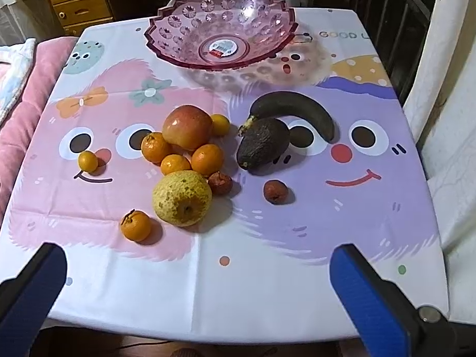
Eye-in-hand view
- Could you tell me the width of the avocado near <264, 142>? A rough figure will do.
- 8 cm.
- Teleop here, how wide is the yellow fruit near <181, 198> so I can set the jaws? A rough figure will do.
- 7 cm.
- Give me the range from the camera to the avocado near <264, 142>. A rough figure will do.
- 40 cm.
